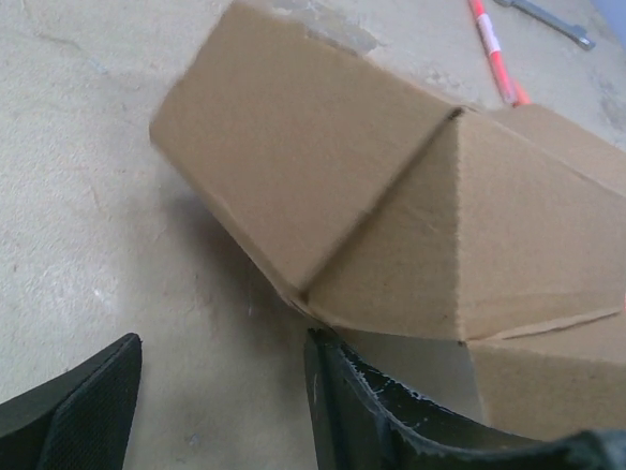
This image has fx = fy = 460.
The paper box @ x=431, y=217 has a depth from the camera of 98 mm.
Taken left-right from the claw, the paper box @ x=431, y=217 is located 46 mm right.
